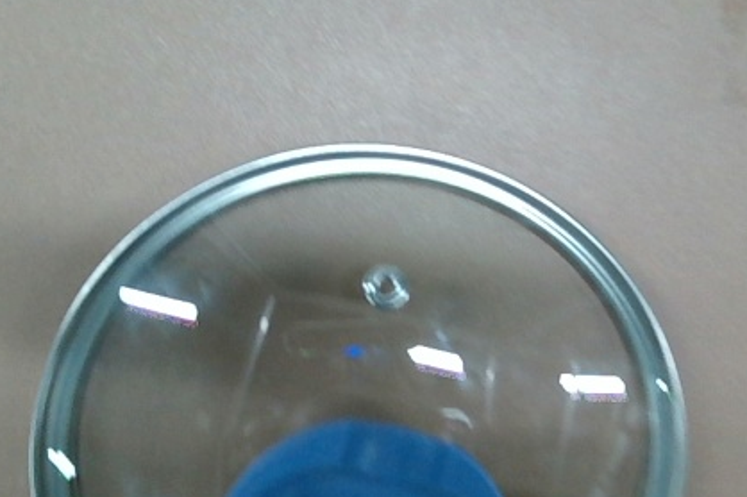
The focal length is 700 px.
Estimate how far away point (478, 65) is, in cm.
17.4
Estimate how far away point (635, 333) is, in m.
0.184
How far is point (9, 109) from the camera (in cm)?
16.8
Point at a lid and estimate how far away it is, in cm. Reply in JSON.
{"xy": [360, 365], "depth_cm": 18.1}
